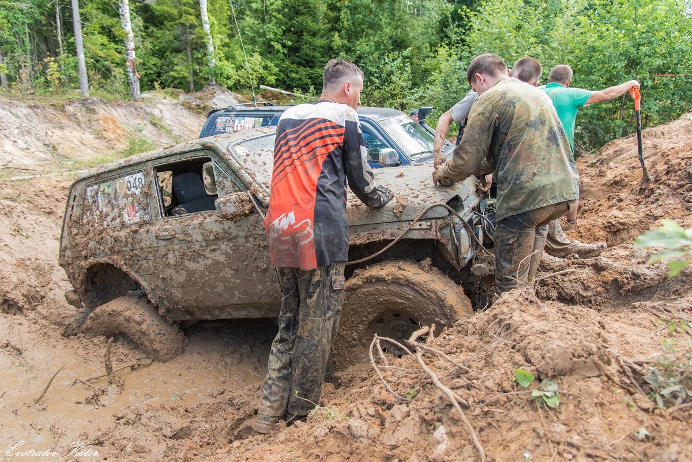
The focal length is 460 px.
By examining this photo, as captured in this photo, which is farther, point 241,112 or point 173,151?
point 241,112

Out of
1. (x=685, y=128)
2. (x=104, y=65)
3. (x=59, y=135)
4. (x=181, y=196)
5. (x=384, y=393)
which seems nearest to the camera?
(x=384, y=393)

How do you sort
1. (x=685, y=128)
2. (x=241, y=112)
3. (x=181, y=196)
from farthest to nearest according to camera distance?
(x=241, y=112)
(x=685, y=128)
(x=181, y=196)

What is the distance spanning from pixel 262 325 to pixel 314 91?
15718 millimetres

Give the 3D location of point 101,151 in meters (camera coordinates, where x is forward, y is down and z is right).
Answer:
(11.78, -2.02, -6.25)

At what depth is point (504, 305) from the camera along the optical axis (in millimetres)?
2648

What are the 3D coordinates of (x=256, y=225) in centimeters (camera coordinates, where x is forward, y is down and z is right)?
(359, -4, -70)

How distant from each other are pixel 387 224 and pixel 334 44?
18079mm

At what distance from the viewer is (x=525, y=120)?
3.10 metres

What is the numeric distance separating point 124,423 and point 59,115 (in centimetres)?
1127

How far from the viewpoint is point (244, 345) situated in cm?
456

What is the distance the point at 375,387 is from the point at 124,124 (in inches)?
517

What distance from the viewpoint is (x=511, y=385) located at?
6.61ft

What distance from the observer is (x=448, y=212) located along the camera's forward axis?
10.7 feet

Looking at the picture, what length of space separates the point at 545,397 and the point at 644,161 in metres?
5.53

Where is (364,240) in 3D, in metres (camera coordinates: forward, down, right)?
(3.43, 0.07, 0.14)

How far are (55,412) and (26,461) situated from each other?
65 centimetres

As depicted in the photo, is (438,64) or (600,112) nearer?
(600,112)

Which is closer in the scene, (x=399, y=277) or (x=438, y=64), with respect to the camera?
(x=399, y=277)

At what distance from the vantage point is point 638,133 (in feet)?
18.4

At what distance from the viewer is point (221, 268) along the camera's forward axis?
380 cm

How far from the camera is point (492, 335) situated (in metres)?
2.48

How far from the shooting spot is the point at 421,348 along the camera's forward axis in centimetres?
253
